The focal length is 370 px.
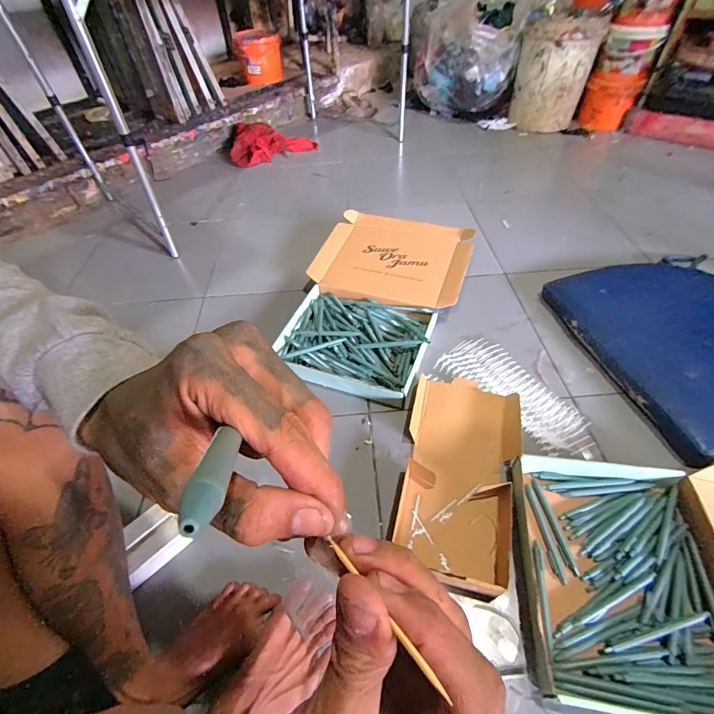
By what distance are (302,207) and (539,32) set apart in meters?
1.046

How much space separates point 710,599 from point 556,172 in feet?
4.333

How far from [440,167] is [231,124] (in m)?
0.868

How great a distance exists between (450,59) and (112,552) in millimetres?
1909

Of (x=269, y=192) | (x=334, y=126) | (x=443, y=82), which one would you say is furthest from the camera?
(x=334, y=126)

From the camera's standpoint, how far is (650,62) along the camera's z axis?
1.308 metres

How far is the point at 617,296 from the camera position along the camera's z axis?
80.2cm

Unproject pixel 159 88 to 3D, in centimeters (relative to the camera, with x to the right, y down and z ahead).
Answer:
(-76.0, -103.2, 143.9)

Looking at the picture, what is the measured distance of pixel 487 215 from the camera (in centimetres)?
114.8

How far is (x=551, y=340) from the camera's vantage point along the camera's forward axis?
0.821 meters

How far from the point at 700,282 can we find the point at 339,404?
830 mm

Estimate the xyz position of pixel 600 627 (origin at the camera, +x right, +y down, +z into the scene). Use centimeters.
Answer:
(31.7, 35.2, 48.7)

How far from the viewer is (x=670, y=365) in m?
0.715

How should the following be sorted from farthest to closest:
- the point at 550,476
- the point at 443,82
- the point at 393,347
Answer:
1. the point at 443,82
2. the point at 393,347
3. the point at 550,476

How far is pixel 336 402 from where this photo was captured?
75.2 centimetres

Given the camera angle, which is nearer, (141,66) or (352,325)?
(352,325)

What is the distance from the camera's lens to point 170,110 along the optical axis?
59.52 inches

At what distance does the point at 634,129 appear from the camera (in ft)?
4.659

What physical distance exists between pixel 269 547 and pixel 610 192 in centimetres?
142.1

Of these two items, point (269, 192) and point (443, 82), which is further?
point (443, 82)

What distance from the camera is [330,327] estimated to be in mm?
853

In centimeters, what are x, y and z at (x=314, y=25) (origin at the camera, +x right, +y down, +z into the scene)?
(-22.1, -172.7, 194.6)
